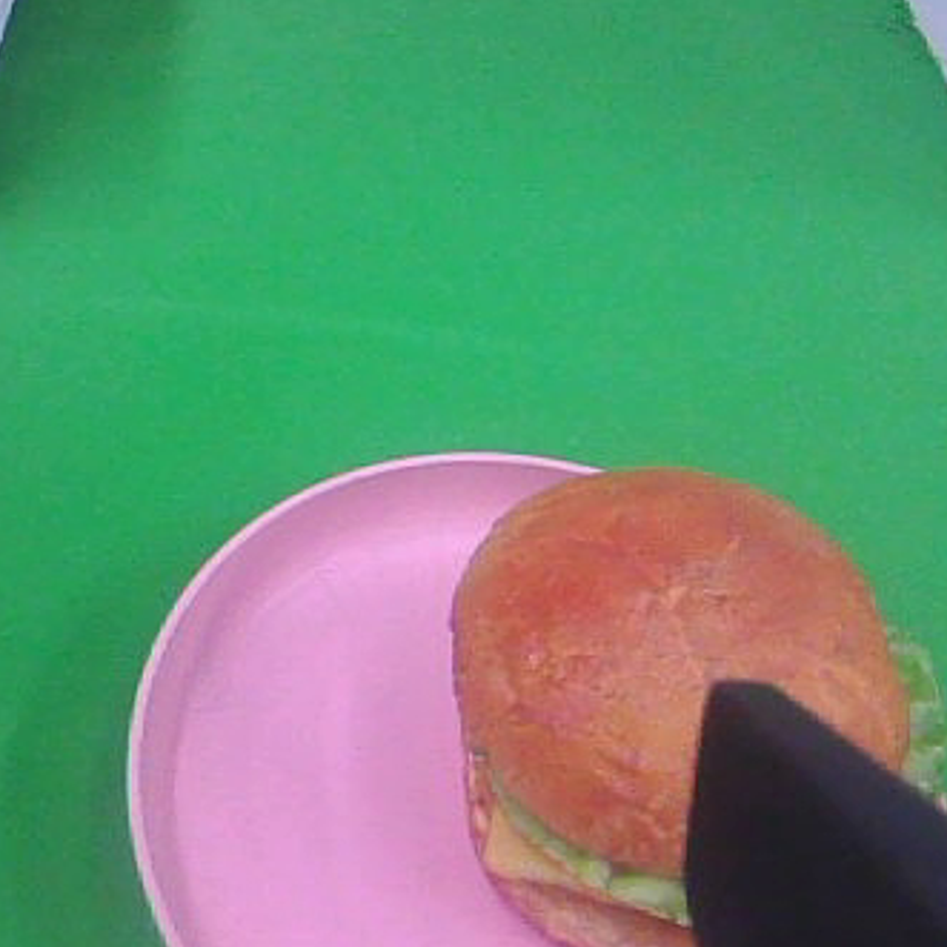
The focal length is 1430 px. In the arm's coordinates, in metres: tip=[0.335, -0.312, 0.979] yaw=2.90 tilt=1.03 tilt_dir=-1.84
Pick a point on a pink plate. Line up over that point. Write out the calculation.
Pink plate: at (293, 833)
Where the gripper would land: below the picture
Gap right in the picture ≈ 0.020 m
Gap up in the picture ≈ 0.091 m
Picture right, in the arm's axes = (cos(yaw), sin(yaw)) = (cos(2.90), sin(2.90)) = (-0.971, 0.239)
Picture up, in the arm's axes = (-sin(yaw), cos(yaw)) = (-0.239, -0.971)
Move = gap right × picture right + gap up × picture up = 0.020 × (-0.971, 0.239) + 0.091 × (-0.239, -0.971) = (-0.041, -0.084) m
New position = tip + move = (0.335, -0.312) + (-0.041, -0.084) = (0.294, -0.396) m
Length of the move = √((-0.041)² + (-0.084)²) = 0.093 m
Already lined up (within 0.02 m)? 0.093 ≥ 0.02, so no
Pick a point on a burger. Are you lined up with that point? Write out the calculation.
Burger: at (670, 722)
Where the gripper would land: below the picture
Gap right in the picture ≈ 0.093 m
Gap up in the picture ≈ 0.084 m
Picture right, in the arm's axes = (cos(yaw), sin(yaw)) = (cos(2.90), sin(2.90)) = (-0.971, 0.239)
Picture up, in the arm's axes = (-sin(yaw), cos(yaw)) = (-0.239, -0.971)
Move = gap right × picture right + gap up × picture up = 0.093 × (-0.971, 0.239) + 0.084 × (-0.239, -0.971) = (-0.110, -0.059) m
New position = tip + move = (0.335, -0.312) + (-0.110, -0.059) = (0.225, -0.371) m
Length of the move = √((-0.110)² + (-0.059)²) = 0.125 m
Lined up (within 0.02 m)? 0.125 ≥ 0.02, so no
